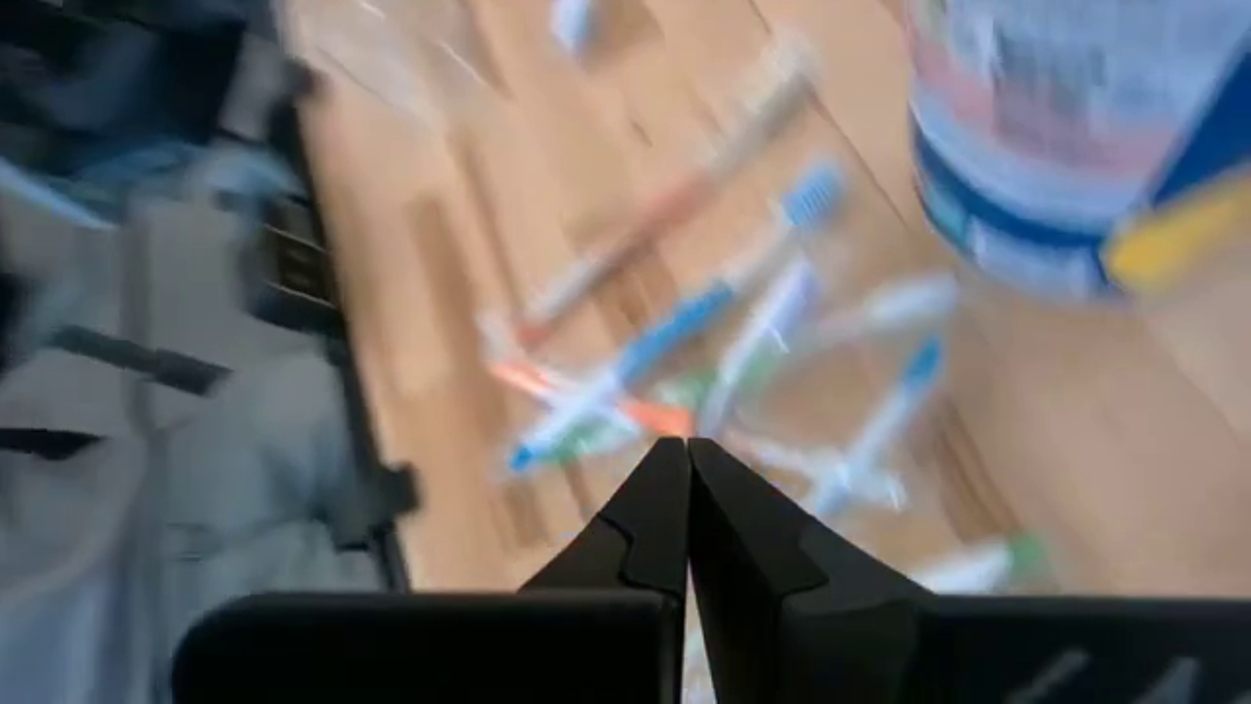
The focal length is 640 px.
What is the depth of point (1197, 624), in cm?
3.5
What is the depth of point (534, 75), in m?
0.360
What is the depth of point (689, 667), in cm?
24.4
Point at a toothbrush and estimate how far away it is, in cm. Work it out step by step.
Position in the image: (806, 208)
Edge pixels: (527, 466), (839, 176)
Apparent span = √((839 - 527)² + (466 - 176)²) = 426 px
True span ≈ 18.5 cm
Distance = focal length · true span / apparent span = 640 · 18.5 / 426 = 27.8 cm
